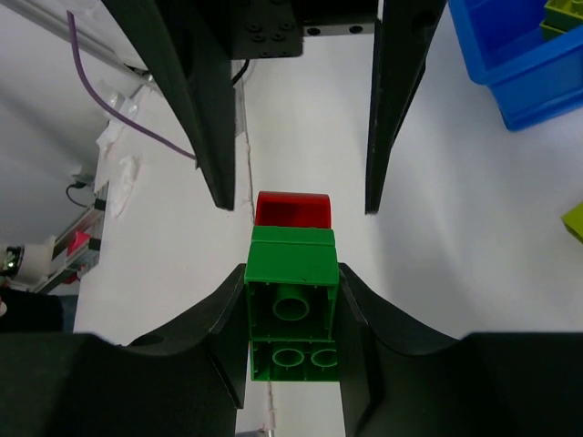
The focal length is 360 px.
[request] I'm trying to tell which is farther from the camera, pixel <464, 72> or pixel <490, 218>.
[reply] Checking pixel <464, 72> against pixel <490, 218>, the farther from the camera turns out to be pixel <464, 72>.
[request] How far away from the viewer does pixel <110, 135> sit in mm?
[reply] The depth at pixel <110, 135> is 991 millimeters.
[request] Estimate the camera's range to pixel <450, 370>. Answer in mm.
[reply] The camera is separated from pixel <450, 370> by 43 millimeters.
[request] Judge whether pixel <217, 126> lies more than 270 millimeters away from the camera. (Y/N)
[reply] N.
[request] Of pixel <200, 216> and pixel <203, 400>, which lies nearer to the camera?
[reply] Of pixel <200, 216> and pixel <203, 400>, the camera is closer to pixel <203, 400>.
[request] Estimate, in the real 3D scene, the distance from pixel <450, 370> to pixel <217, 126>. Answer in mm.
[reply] Pixel <450, 370> and pixel <217, 126> sit about 138 millimeters from each other.
